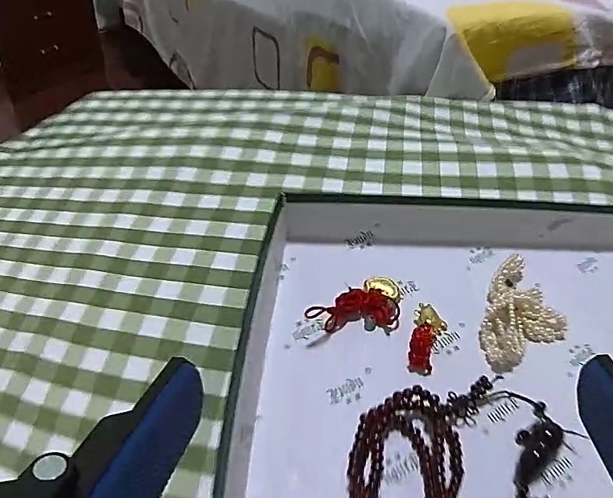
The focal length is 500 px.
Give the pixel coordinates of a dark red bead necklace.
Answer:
[404, 471]

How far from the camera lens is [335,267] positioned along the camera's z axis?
0.300m

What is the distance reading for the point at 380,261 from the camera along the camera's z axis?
0.990 ft

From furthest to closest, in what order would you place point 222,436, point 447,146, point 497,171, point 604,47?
point 604,47
point 447,146
point 497,171
point 222,436

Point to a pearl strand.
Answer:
(516,326)

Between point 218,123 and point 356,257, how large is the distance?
0.671 ft

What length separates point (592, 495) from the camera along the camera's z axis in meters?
0.180

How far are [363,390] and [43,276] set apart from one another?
229 mm

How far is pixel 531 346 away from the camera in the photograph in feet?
0.809

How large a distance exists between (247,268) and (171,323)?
2.36 inches

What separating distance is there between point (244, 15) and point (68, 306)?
2.336 ft

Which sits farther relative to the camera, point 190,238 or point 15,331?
point 190,238

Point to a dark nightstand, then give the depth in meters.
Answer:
(46, 24), 1.663 meters

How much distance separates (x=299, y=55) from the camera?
0.717 metres

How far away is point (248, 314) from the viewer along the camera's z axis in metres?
0.237

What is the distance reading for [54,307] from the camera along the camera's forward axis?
0.288 m

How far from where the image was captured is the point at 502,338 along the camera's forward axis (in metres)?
0.249

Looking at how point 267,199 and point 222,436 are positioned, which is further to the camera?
point 267,199

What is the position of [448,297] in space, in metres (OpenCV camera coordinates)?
(0.081, 0.028, 0.278)

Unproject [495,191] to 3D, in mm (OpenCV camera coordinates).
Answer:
(140, -43, 349)

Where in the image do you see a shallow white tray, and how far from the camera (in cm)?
(303, 225), 31.2 cm
